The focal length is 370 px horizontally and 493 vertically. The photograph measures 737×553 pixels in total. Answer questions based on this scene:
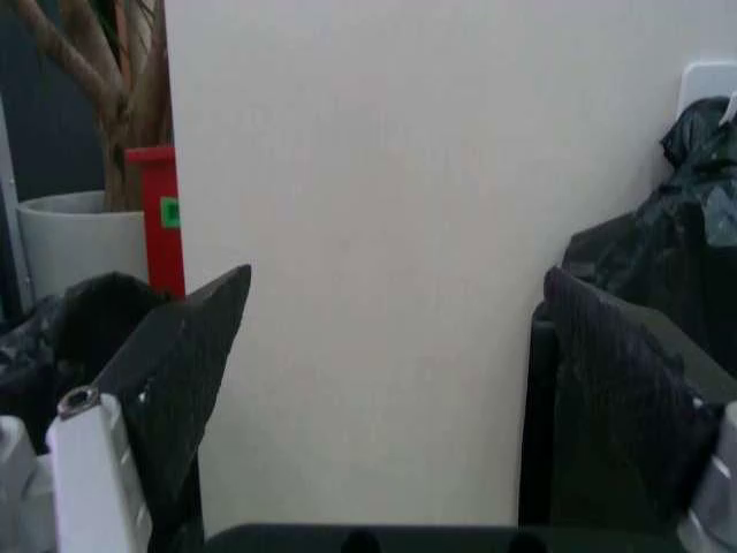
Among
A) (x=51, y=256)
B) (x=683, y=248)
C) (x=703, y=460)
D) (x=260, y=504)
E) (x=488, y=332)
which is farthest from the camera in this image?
(x=51, y=256)

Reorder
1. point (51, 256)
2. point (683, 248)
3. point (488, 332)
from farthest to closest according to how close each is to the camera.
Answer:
1. point (51, 256)
2. point (488, 332)
3. point (683, 248)

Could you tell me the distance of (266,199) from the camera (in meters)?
0.460

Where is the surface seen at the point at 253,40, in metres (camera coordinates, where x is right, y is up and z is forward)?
(-0.131, 0.207, 0.431)

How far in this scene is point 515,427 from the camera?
46.5 cm

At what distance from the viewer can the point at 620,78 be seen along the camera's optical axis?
0.388m

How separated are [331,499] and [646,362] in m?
0.495

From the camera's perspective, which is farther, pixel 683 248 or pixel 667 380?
pixel 683 248

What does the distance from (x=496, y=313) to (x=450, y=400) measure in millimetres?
100

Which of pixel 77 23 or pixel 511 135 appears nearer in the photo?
pixel 511 135

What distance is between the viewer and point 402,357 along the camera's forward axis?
470 millimetres

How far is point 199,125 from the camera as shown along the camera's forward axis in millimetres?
456

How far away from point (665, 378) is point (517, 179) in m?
0.369

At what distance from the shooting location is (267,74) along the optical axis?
0.435 meters

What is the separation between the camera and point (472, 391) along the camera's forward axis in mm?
464

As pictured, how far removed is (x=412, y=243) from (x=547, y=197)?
0.155m

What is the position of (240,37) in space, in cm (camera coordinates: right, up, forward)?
(-14.7, 21.1, 43.2)

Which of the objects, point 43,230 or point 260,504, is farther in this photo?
point 43,230

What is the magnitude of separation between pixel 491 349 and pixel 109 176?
0.856m

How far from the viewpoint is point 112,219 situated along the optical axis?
69.2cm

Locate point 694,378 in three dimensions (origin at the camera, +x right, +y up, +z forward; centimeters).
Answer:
(6.7, -1.5, 7.6)

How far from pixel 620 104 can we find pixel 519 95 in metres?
0.103

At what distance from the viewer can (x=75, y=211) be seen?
91.8 cm
